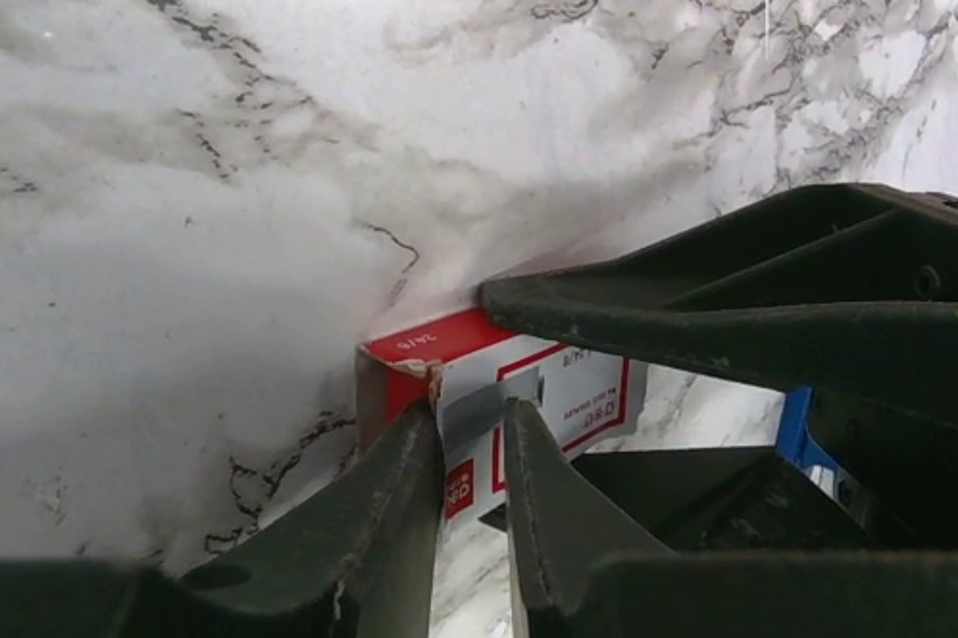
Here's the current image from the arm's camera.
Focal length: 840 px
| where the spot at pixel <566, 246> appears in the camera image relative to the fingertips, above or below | above |
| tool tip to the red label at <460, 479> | 1.3 cm |
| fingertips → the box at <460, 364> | 1.0 cm |
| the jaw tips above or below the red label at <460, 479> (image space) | above |
